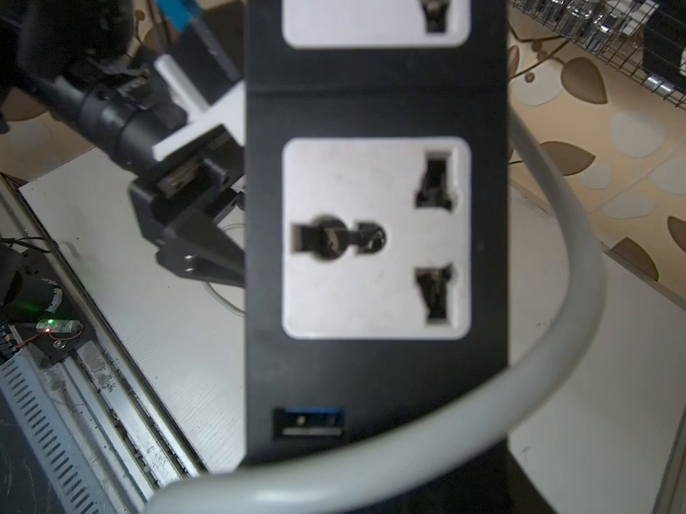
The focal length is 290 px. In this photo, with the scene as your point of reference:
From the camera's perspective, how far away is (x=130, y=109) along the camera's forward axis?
0.19 meters

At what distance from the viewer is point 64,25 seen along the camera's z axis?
17.5 cm

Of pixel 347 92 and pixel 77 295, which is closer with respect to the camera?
pixel 347 92

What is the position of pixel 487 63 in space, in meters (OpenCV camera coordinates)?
(0.030, -0.038, 0.056)

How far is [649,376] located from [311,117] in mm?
677

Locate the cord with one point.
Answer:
[578,266]

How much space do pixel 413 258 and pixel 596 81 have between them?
581 mm

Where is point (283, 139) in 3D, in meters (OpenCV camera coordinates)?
(-0.012, -0.023, 0.061)

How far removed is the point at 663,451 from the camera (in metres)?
0.39

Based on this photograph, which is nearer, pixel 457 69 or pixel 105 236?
pixel 457 69

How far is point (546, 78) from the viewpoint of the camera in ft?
1.48

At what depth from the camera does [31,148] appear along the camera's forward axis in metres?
0.65

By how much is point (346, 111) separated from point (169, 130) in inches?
6.74

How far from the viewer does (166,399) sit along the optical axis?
1.481ft

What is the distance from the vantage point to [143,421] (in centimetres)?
44.6

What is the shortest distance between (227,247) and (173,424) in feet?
1.26

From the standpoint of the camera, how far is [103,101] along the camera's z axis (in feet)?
0.63

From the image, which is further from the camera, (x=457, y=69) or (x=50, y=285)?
(x=50, y=285)
